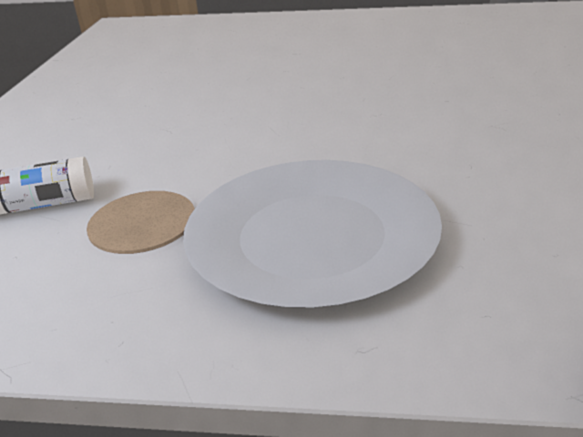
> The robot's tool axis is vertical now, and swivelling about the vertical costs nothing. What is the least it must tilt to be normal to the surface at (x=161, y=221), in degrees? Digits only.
0
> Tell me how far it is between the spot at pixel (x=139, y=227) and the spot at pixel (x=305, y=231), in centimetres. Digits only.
15.9
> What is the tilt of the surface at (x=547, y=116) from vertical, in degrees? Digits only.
90
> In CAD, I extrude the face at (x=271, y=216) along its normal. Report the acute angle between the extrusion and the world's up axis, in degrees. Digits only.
0
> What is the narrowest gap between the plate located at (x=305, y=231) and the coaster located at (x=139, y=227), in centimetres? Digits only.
1.4
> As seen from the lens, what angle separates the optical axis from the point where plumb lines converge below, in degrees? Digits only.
56
